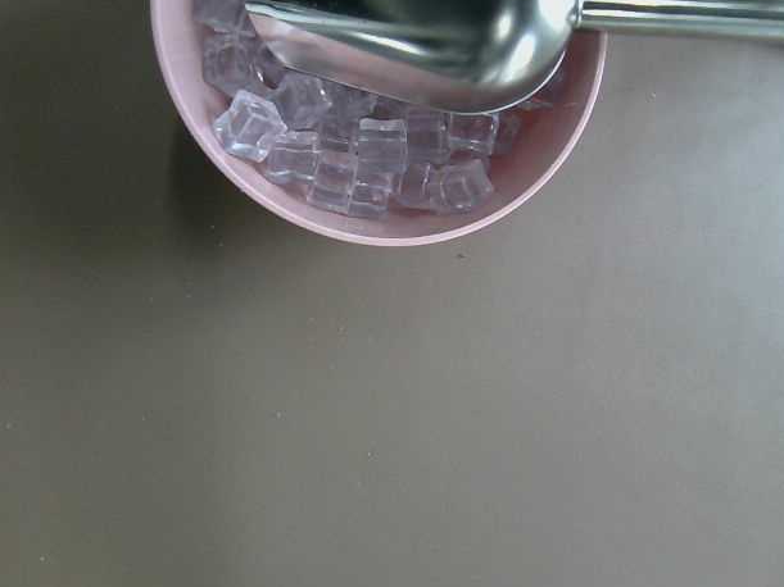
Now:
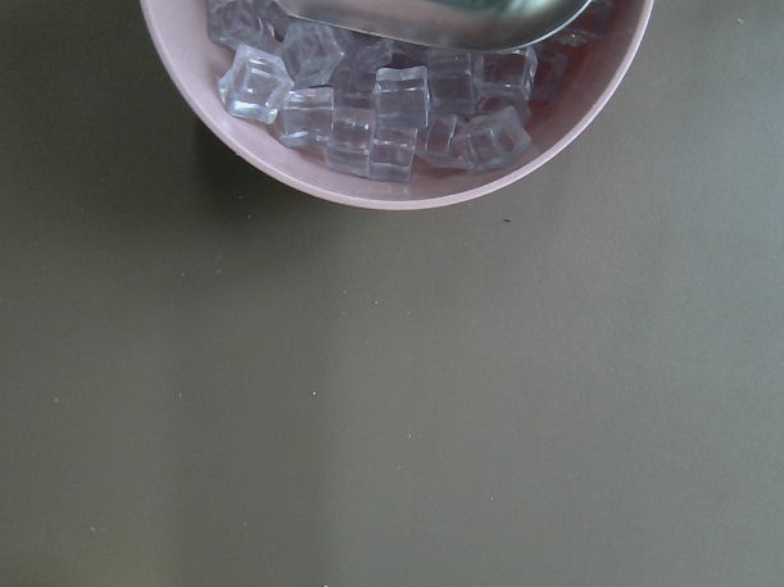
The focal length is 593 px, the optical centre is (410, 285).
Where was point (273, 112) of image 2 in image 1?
[263, 151]
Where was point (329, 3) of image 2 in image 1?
[324, 59]
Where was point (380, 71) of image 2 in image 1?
[363, 120]
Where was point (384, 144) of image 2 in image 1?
[363, 185]
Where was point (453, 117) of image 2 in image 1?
[427, 165]
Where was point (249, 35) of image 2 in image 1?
[241, 79]
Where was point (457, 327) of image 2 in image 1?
[414, 352]
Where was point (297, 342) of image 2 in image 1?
[263, 366]
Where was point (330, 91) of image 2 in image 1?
[315, 135]
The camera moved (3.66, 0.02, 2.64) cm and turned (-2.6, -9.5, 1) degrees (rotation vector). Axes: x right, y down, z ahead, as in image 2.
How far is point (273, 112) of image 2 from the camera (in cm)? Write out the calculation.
In image 1: (263, 151)
Lens distortion: small
Corrected for the turn = (263, 151) rotated by (2.6, 9.5, -1) degrees = (361, 128)
Shift in x = 361 − 273 = 88 px
Pixels from centre = 361 − 410 = -49 px
Depth = (focal length × move right − pixels from centre × move ahead) / shift = (593 × 3.66 − (-49) × 2.64) / 88 = (2170.38 − (-129.36)) / 88 = 2299.74 / 88 = 26.1 cm
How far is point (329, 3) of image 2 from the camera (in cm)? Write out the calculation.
In image 1: (324, 59)
Lens distortion: small
Corrected for the turn = (324, 59) rotated by (2.6, 9.5, -1) degrees = (418, 31)
Shift in x = 418 − 329 = 89 px
Pixels from centre = 418 − 410 = 8 px
Depth = (focal length × move right − pixels from centre × move ahead) / shift = (593 × 3.66 − 8 × 2.64) / 89 = (2170.38 − 21.12) / 89 = 2149.26 / 89 = 24.1 cm
